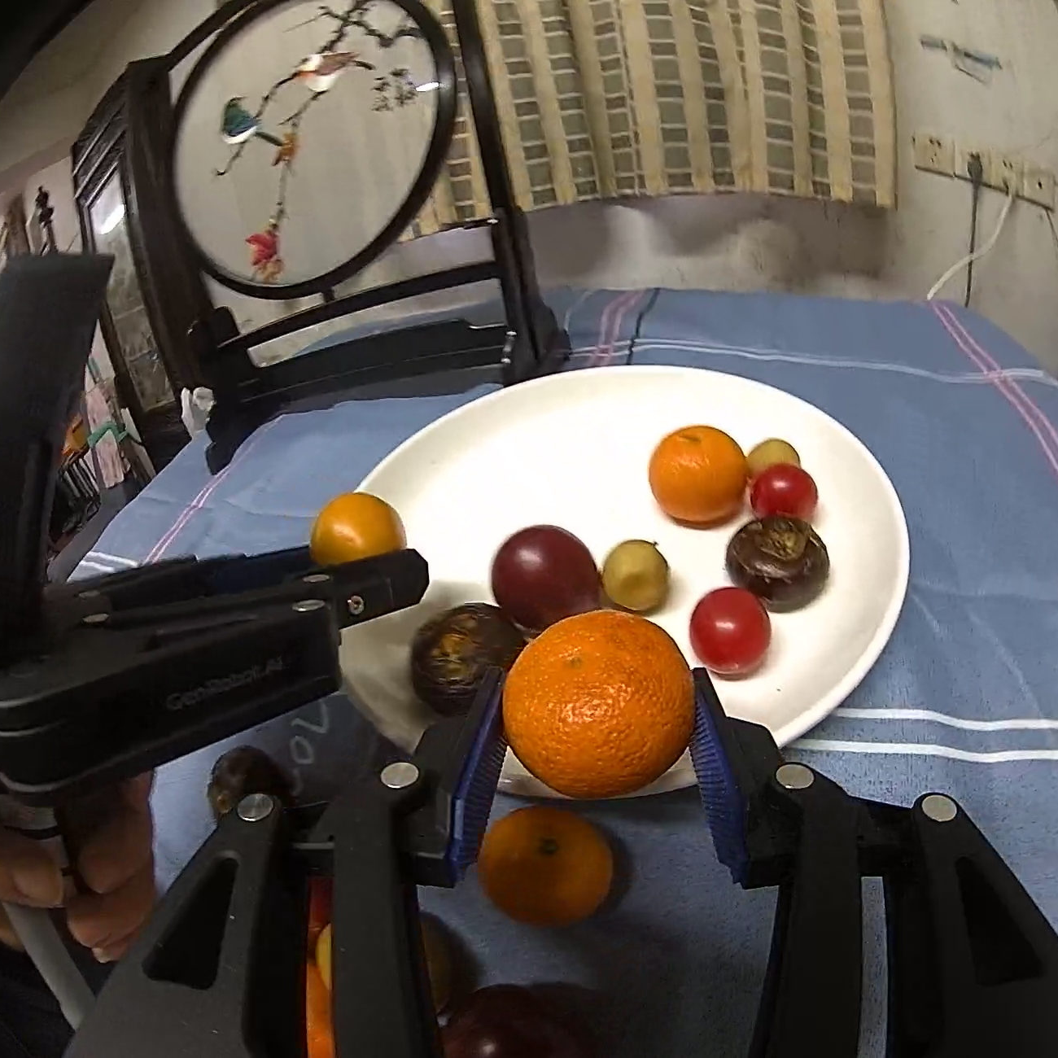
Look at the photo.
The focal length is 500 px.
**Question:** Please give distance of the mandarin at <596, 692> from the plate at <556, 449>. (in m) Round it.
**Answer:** It comes to 0.21 m.

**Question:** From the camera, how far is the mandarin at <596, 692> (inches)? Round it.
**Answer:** About 4 in from the camera.

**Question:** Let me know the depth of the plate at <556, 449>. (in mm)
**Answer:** About 283 mm.

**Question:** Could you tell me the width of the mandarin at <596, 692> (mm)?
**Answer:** It's about 40 mm across.

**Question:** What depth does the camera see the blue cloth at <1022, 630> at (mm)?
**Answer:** Estimated at 155 mm.

